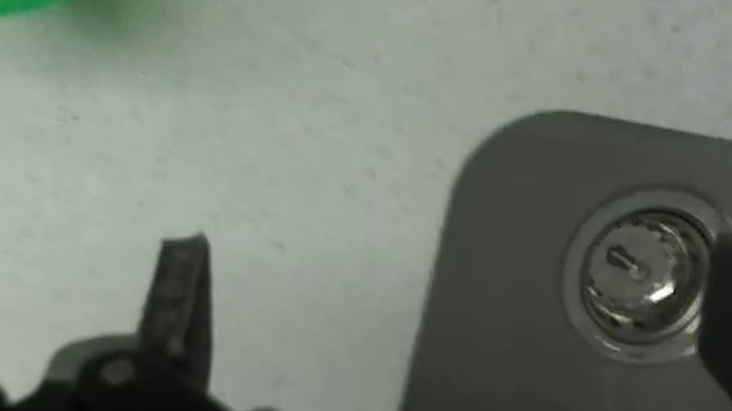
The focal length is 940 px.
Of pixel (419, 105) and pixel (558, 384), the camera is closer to pixel (419, 105).
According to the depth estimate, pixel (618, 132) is 40.1 centimeters from the camera.
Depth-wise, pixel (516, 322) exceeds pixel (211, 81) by 6.5 centimeters.
